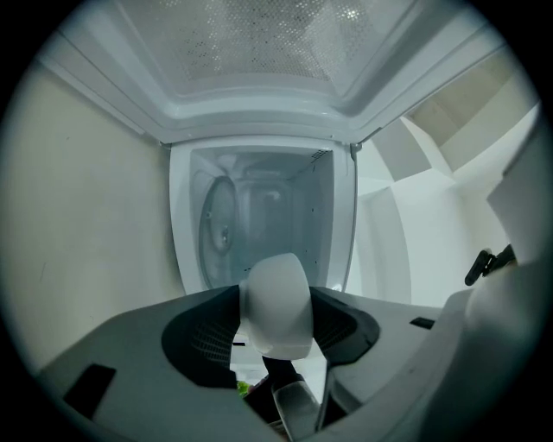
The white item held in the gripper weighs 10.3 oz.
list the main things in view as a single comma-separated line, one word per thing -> microwave, door, turntable, gripper, bowl
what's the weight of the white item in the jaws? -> 10.3 oz
How far is pixel column 276, row 323 from where the picture was taken? -> 82mm
Tell me which of pixel column 320, row 167 and the bowl at column 274, row 301 sits nearer to the lens. -> The bowl at column 274, row 301
Estimate depth: pixel column 308, row 331. -> 82mm
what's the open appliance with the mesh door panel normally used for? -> It's normally used for heating food or drinks.
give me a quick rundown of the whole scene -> A gripper with black ribbed fingers is holding a rounded white item in front of an open microwave. The microwave door is swung open and the cavity looks empty apart from a round plate inside. Pale surfaces and white shelf-like shapes surround it.
How far does the camera sit from pixel column 322, row 214? -> 178mm
